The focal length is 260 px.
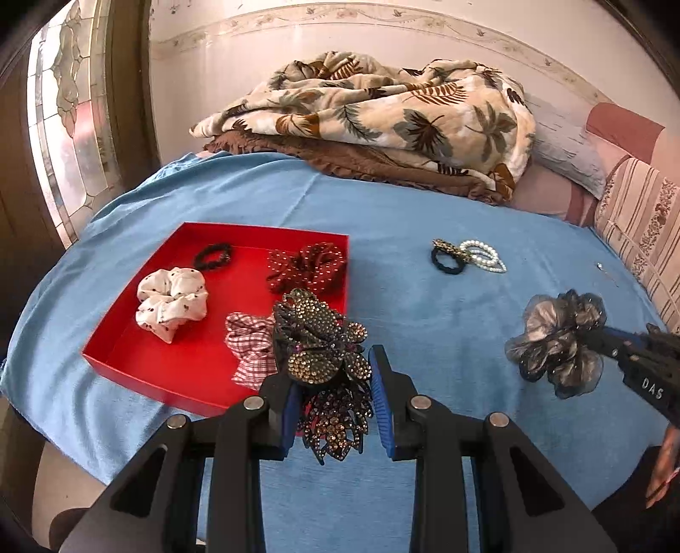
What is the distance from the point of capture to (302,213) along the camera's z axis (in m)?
0.429

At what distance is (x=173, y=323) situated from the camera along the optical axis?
0.647 feet

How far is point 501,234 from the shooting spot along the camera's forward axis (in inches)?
17.45

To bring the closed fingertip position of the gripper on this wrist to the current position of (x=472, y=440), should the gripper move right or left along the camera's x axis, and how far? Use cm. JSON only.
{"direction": "right", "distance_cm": 4.1}

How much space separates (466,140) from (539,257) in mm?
306

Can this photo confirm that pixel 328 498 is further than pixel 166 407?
No

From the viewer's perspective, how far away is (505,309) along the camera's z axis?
0.952 ft

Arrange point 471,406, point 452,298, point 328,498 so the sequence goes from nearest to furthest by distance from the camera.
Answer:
point 328,498 → point 471,406 → point 452,298

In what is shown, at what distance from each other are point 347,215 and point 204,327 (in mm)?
299

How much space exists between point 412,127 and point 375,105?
0.376ft

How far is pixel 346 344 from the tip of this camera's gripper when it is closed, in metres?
0.021

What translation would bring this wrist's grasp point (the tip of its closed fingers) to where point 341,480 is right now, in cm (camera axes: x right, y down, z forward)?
(0.3, 10.5, 1.8)

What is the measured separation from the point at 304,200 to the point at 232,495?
0.477 metres

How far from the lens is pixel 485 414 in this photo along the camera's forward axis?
7.25 inches

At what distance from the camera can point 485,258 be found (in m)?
0.378

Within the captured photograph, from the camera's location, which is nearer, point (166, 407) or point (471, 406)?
point (166, 407)

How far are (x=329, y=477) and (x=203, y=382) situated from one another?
0.127 meters

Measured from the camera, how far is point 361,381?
0.331 feet

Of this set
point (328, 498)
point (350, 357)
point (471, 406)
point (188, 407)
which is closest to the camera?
point (350, 357)

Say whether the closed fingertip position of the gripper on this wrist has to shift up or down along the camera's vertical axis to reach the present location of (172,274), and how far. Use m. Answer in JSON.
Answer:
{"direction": "up", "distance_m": 0.046}

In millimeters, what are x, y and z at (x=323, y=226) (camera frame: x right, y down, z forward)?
(-22, -92, 400)

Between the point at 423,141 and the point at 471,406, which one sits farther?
the point at 423,141

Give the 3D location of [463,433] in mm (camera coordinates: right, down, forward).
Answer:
(38, 45, 64)

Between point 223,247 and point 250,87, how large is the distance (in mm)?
832

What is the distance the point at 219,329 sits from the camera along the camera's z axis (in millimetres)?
233

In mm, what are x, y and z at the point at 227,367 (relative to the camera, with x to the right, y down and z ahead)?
(-96, 71, 205)

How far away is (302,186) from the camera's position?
518 millimetres
